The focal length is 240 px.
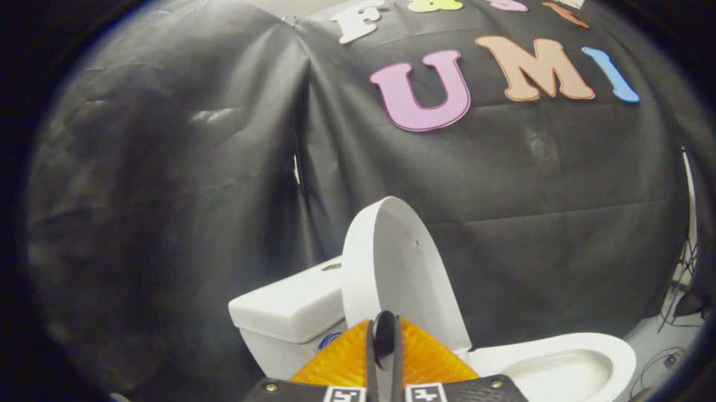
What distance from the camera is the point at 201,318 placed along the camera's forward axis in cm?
41.9

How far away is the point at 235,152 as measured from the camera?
0.594 m

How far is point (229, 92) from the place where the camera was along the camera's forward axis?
0.617m

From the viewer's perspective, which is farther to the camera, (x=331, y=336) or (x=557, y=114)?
(x=557, y=114)

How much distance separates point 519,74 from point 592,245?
0.676 metres

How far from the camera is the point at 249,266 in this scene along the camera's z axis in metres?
0.533

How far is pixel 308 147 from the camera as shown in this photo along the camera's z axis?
779 mm

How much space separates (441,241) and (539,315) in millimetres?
469

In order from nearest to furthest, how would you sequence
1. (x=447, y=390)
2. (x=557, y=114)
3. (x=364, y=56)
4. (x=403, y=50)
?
(x=447, y=390)
(x=557, y=114)
(x=403, y=50)
(x=364, y=56)

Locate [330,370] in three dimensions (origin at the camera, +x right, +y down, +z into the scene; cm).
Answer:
(-1.4, 8.0, 7.6)

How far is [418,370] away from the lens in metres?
0.074

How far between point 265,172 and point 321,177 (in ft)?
0.622

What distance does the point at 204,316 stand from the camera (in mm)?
426

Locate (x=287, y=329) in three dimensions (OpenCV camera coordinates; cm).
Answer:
(-6.3, 11.9, 16.8)

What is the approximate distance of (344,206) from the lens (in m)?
0.757

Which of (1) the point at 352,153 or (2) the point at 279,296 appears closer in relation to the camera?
(2) the point at 279,296

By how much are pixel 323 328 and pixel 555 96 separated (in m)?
0.907

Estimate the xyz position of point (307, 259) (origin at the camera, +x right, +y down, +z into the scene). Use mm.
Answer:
(-149, 189, 662)

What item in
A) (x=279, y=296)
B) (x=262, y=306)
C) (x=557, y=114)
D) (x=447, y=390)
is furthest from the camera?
(x=557, y=114)

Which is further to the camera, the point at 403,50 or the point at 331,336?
the point at 403,50

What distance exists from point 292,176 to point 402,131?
39.4 centimetres

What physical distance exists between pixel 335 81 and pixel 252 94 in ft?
1.162

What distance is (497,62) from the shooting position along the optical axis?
1.881 feet
